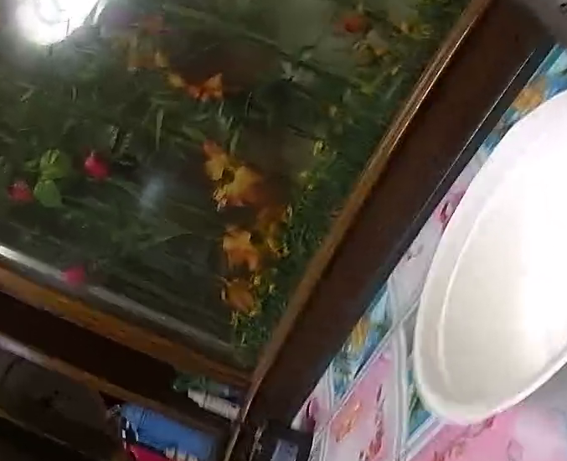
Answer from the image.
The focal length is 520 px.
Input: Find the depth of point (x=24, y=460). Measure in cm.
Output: about 197.3 centimetres
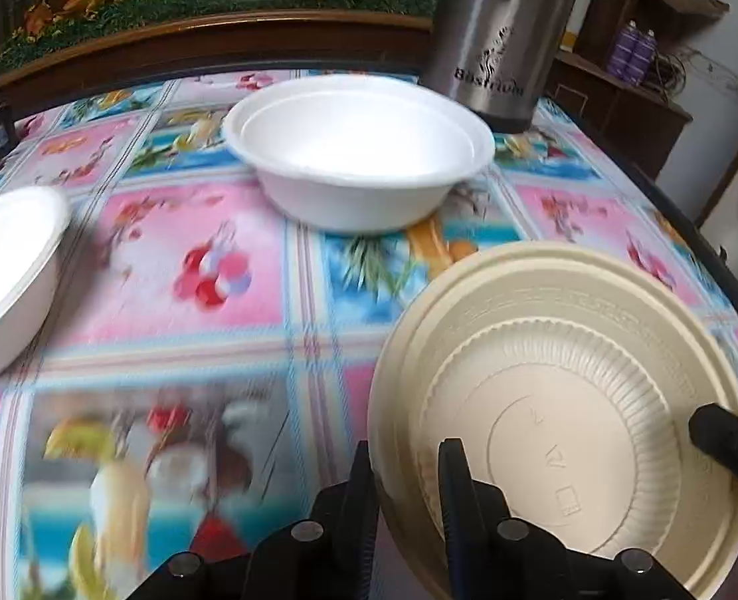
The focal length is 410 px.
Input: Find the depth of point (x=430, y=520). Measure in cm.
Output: about 8.8 centimetres
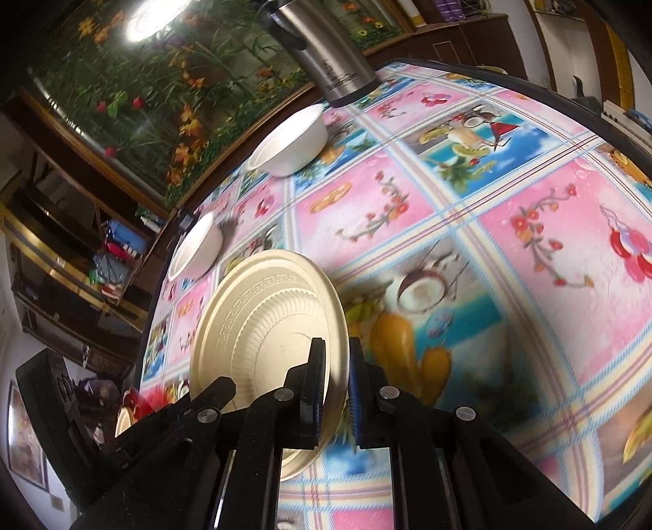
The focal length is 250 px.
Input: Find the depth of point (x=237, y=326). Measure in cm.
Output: about 19.4 centimetres
